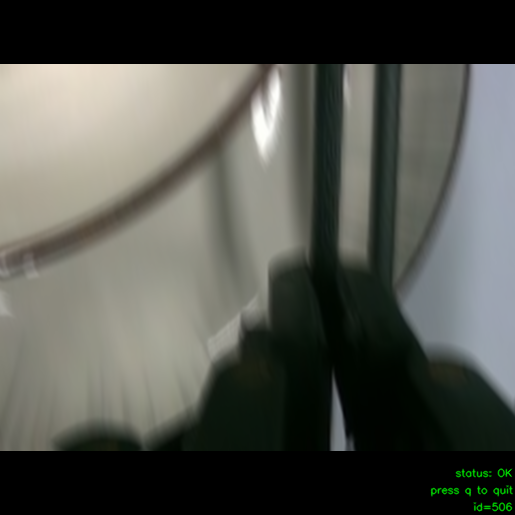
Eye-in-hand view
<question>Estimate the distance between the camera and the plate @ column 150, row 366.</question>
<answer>around 13.0 centimetres</answer>
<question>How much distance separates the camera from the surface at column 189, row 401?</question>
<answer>around 12.7 centimetres</answer>
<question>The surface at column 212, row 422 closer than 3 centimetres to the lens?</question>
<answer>no</answer>
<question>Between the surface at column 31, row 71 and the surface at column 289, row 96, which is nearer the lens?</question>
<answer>the surface at column 31, row 71</answer>
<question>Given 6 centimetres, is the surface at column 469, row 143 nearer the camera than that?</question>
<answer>no</answer>
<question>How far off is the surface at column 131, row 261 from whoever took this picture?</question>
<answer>around 12.7 centimetres</answer>
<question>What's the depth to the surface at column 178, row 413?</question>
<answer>around 12.6 centimetres</answer>
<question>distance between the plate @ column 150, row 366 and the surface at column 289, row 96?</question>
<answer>around 8.2 centimetres</answer>
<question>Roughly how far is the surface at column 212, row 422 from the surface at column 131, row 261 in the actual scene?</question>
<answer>around 7.6 centimetres</answer>
